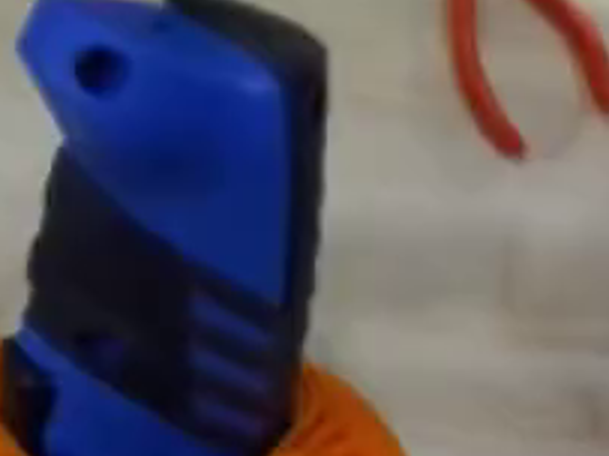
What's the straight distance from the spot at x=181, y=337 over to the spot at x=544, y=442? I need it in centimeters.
31.8 centimeters

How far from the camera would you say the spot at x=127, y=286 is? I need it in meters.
0.156 meters

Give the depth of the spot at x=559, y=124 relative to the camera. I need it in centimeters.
46.6 centimeters

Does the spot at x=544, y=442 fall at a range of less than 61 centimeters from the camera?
yes

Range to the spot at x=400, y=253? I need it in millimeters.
443 millimeters

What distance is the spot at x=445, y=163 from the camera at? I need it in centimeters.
45.3 centimeters

